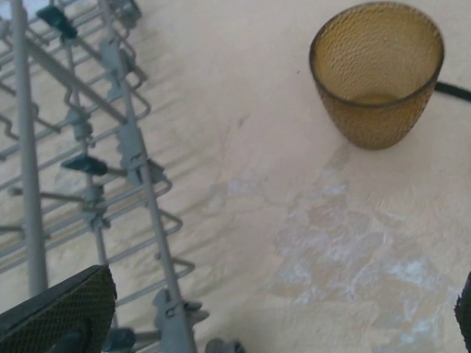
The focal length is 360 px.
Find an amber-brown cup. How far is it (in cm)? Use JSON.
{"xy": [378, 70], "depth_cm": 25.8}
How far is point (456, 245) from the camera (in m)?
0.226
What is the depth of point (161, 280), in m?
0.259
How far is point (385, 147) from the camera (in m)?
0.253
